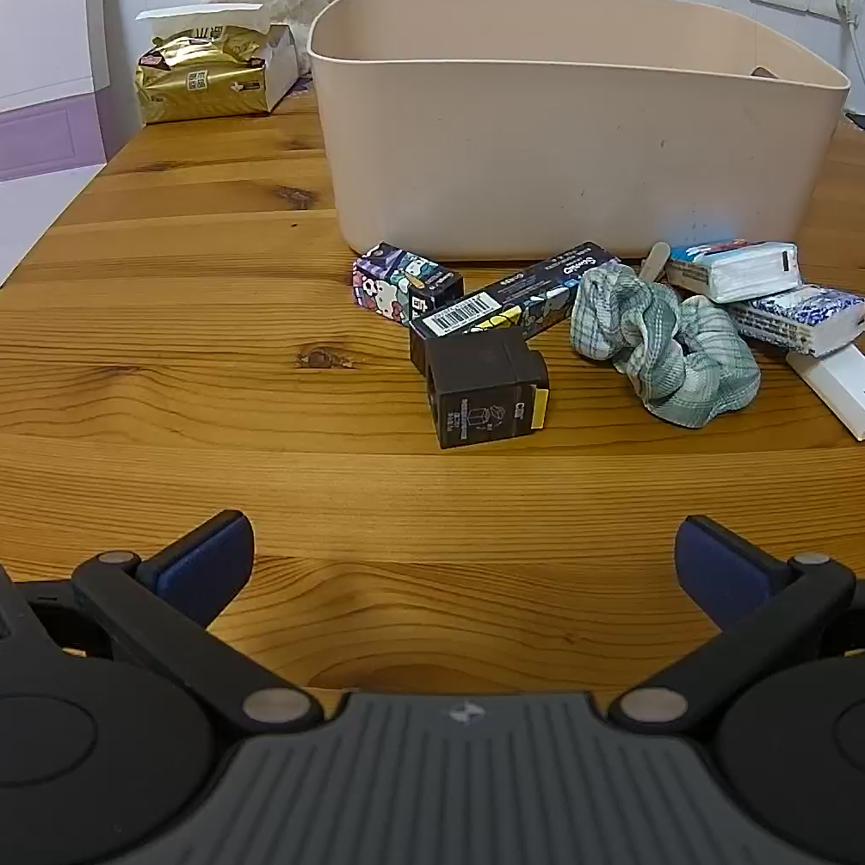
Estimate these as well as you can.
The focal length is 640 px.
Compare the wooden table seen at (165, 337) with the black cube box seen at (488, 389): which one is closer to the camera?
A: the wooden table
B: the black cube box

B

Compare the white flat box seen at (854, 393) with the gold tissue box seen at (213, 71): which one is closer to the camera?
A: the white flat box
B: the gold tissue box

A

Compare the barcode with the green checked scrunchie: which one is closer to the camera?
A: the barcode
B: the green checked scrunchie

B

Does the small patterned box seen at (402, 281) surpass 0.077 metres in width?
A: No
B: Yes

A

